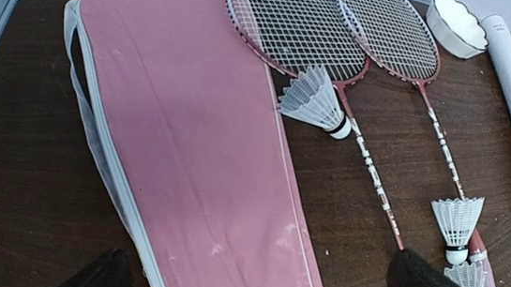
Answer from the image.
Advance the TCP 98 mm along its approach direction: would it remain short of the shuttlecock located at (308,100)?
yes
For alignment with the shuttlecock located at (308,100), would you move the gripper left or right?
right
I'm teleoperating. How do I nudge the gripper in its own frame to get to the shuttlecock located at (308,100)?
44 mm to the right, 25 mm down, 201 mm forward
